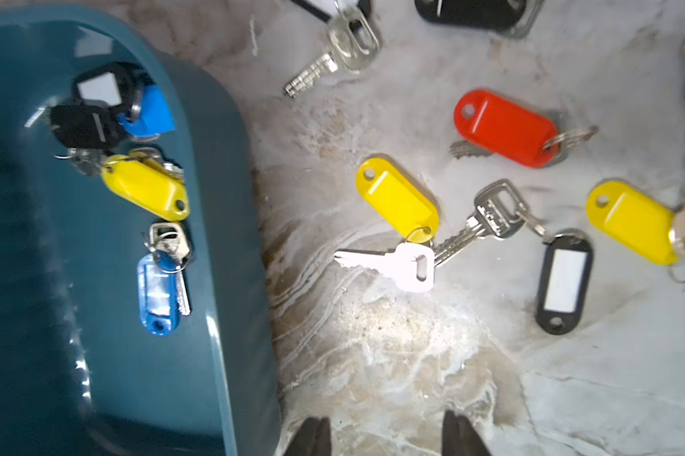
To tow the blue tag seen at column 159, row 312 over to the yellow-tagged key seen at column 389, row 192, which way should the robot drag it, left or right?
Right.

After a left-right mirror of this image, would the blue tag seen at column 159, row 312 sit in the right or left half?
Right.

Which edge should a side-to-side scan start from, right or left, if the yellow-tagged key seen at column 389, row 192 is meant to come after the yellow tag seen at column 144, row 185?
Left.

In a y-up frame laid over the photo, is the y component of the offset vector from the blue tag seen at column 159, row 312 toward the yellow-tagged key seen at column 389, row 192 positive or negative?
Positive.

